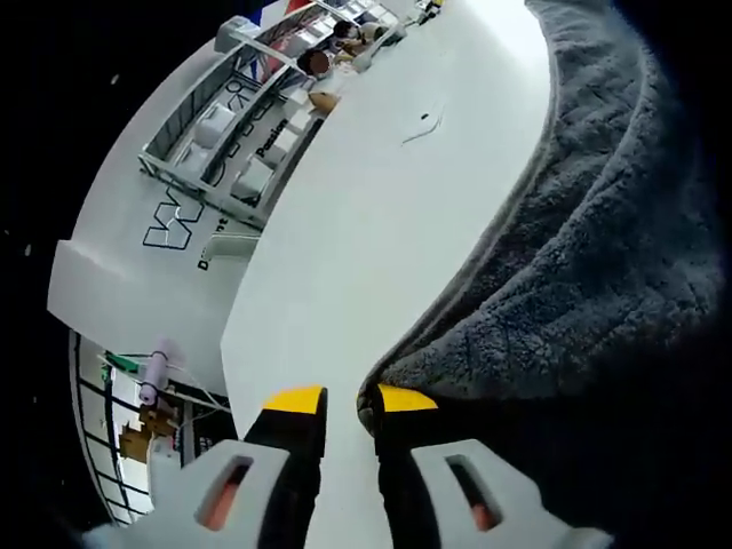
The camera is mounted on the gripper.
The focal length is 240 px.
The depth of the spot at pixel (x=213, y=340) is 193.4 centimetres.
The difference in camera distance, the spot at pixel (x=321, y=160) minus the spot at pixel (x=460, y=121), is 30.7 centimetres.
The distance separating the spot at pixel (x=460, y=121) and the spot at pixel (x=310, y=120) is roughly 199.9 centimetres.
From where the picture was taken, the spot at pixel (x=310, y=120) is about 170.7 centimetres away.
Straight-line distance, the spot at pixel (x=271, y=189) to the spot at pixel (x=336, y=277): 175.5 centimetres.
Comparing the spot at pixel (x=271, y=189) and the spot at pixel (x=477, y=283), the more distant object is the spot at pixel (x=271, y=189).
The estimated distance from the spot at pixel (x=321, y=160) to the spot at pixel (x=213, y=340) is 213.4 centimetres.
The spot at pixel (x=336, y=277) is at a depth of 22.9 centimetres.
